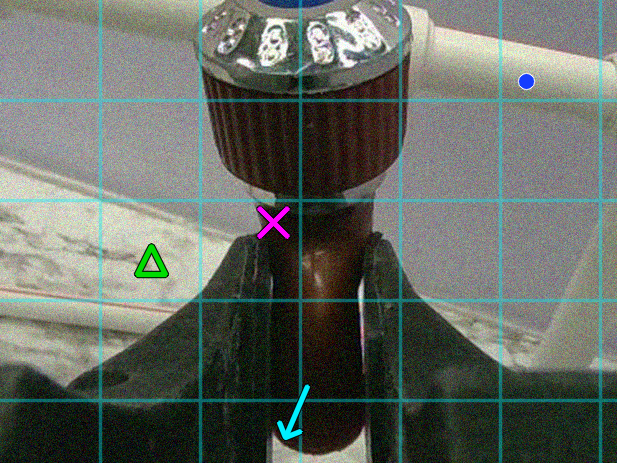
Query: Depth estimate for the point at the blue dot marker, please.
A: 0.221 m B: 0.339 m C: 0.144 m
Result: A: 0.221 m
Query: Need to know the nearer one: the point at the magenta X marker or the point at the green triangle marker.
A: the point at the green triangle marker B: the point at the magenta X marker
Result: B: the point at the magenta X marker
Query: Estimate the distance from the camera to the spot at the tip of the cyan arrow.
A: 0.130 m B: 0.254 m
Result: A: 0.130 m
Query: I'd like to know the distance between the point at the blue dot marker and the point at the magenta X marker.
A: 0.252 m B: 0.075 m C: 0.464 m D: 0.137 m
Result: D: 0.137 m
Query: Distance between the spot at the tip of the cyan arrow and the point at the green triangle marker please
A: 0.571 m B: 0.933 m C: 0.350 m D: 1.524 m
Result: A: 0.571 m
